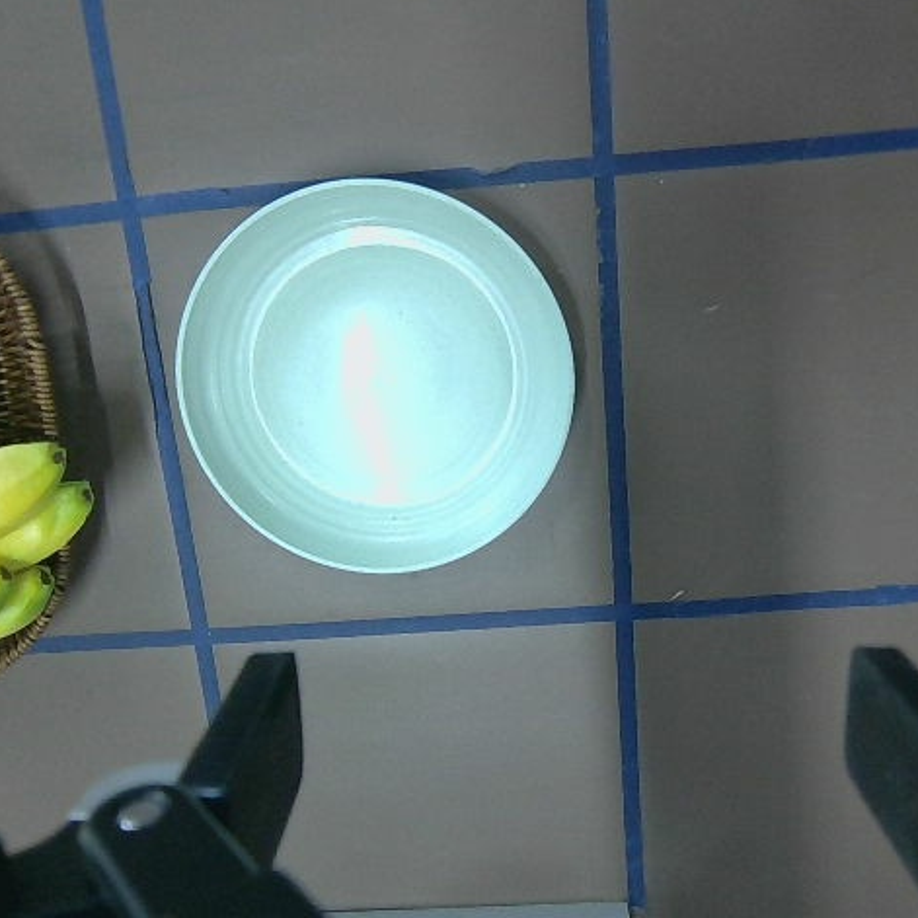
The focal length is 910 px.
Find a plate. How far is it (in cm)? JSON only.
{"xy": [377, 353], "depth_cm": 46.3}
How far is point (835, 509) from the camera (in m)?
0.485
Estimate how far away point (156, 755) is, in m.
0.536
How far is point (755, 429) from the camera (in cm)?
47.5
